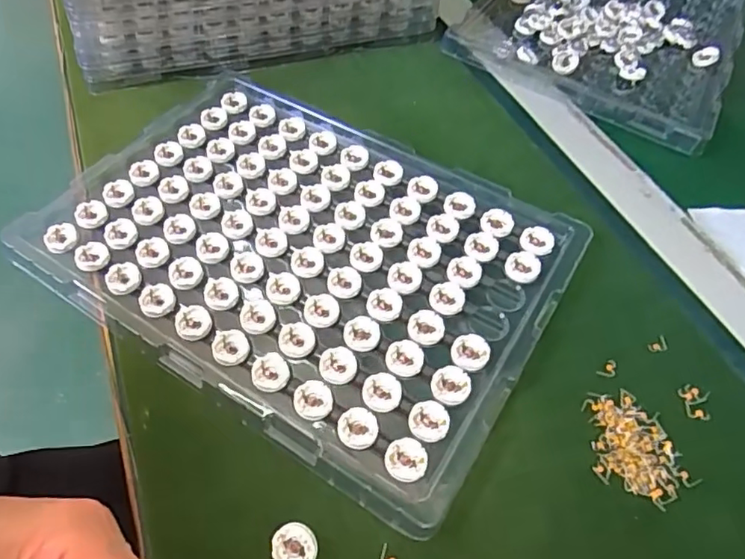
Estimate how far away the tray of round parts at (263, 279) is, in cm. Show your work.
Endpoints: (14, 222), (473, 464)
True size ≈ 37.6 cm
Apparent size = √((473 − 14)² + (464 − 222)²) = 519 px
Focal length ≈ 580 px
Distance from the camera = focal length × true size / apparent size = 580 × 37.6 / 519 = 42.0 cm
